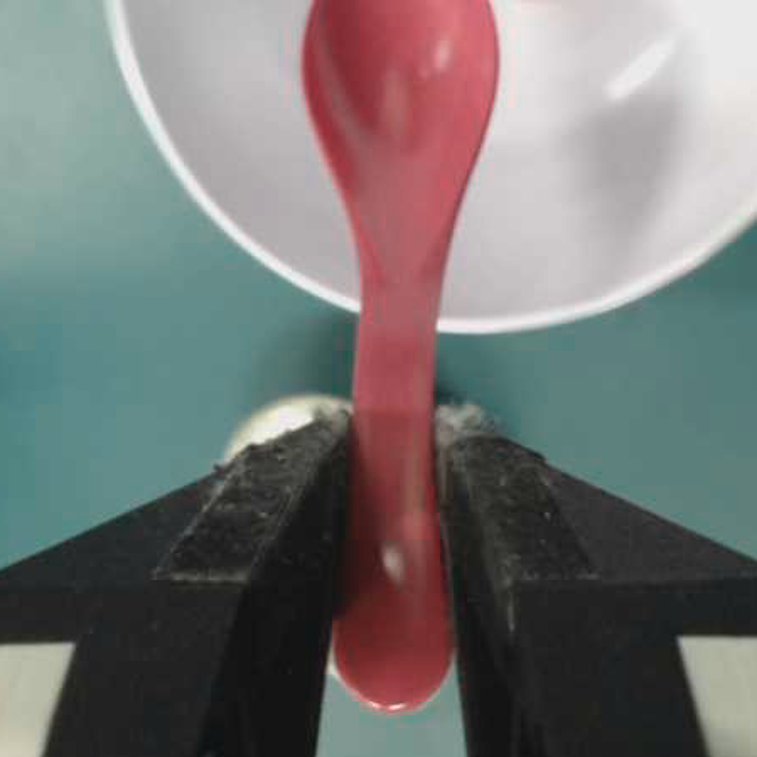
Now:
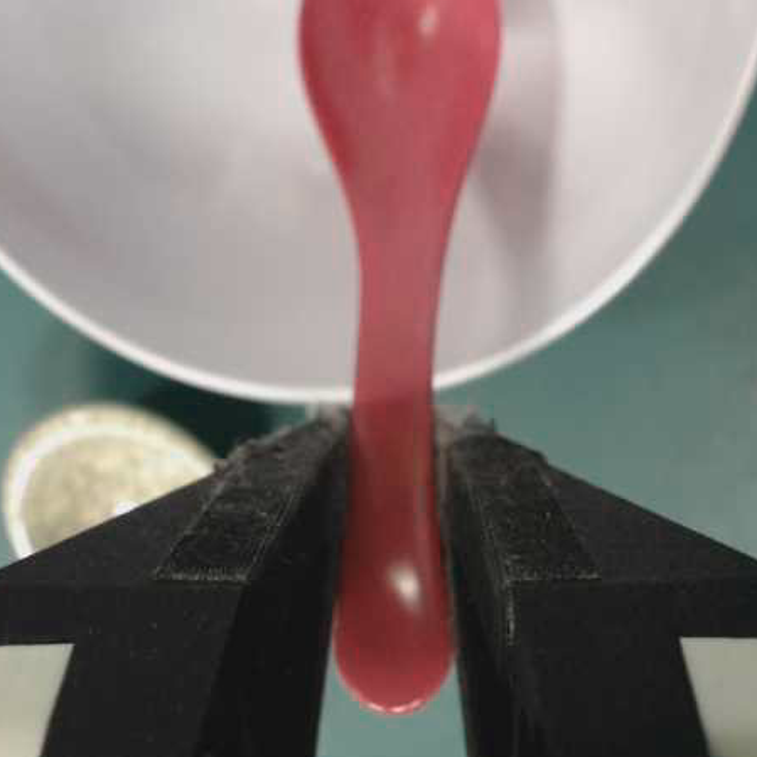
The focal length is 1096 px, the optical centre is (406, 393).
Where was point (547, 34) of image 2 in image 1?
[705, 7]
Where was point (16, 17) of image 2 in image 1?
[245, 42]
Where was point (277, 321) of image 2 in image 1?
[465, 275]
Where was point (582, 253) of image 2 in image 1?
[744, 167]
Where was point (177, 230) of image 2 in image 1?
hidden
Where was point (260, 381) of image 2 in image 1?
[449, 318]
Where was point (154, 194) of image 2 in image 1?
hidden
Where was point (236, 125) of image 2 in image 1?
hidden
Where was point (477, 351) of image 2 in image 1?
[649, 267]
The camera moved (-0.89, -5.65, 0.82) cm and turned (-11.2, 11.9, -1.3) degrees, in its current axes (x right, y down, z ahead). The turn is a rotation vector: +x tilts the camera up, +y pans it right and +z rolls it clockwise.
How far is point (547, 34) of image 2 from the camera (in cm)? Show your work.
In image 1: (705, 7)
Lens distortion: small
With the camera's turn undone = (705, 7) rotated by (11.2, -11.9, 1.3) degrees = (497, -231)
Parallax in y = -231 - 34 = -265 px
Pixels from centre = -231 - 393 = -624 px
Depth = (focal length · move down - pixels from centre · move ahead) / parallax = (1096 · (-5.65) - (-624) · 0.82) / (-265) = (-6192.4 - (-511.68)) / (-265) = -5680.72 / (-265) = 21.4 cm
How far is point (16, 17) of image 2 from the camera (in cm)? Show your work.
In image 1: (245, 42)
Lens distortion: small
With the camera's turn undone = (245, 42) rotated by (11.2, -11.9, 1.3) degrees = (-14, -250)
Parallax in y = -250 - 17 = -267 px
Pixels from centre = -250 - 393 = -643 px
Depth = (focal length · move down - pixels from centre · move ahead) / parallax = (1096 · (-5.65) - (-643) · 0.82) / (-267) = (-6192.4 - (-527.26)) / (-267) = -5665.14 / (-267) = 21.2 cm
